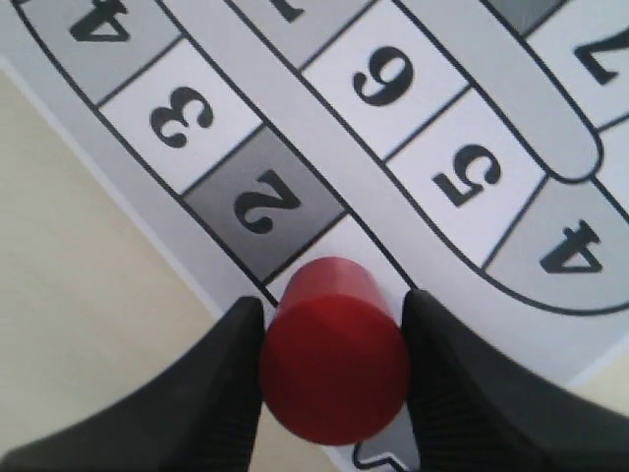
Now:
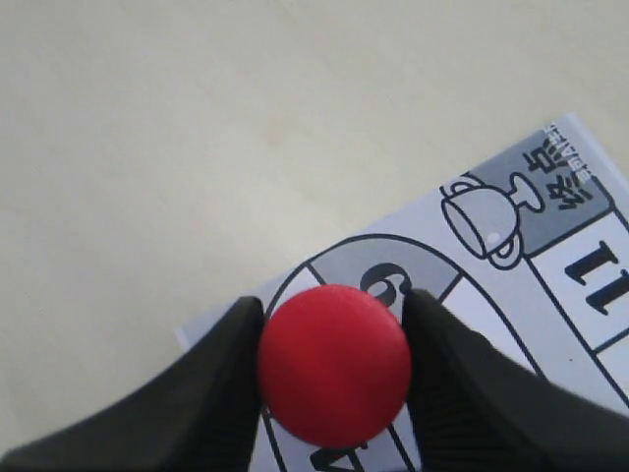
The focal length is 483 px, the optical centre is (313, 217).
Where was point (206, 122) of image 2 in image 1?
out of view
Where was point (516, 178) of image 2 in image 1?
out of view
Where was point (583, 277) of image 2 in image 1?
out of view
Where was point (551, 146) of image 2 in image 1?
out of view
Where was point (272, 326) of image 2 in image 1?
moved
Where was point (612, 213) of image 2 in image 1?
out of view
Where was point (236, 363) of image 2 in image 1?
on the gripper
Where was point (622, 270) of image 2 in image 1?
out of view
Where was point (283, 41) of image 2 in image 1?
out of view
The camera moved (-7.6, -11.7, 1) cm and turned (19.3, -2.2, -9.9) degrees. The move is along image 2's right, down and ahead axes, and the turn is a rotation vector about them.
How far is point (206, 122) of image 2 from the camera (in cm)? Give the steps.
In image 1: out of view, so can't triangulate
Depth ≈ 25.1 cm
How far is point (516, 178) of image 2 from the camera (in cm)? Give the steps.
In image 1: out of view, so can't triangulate
Depth ≈ 23.1 cm
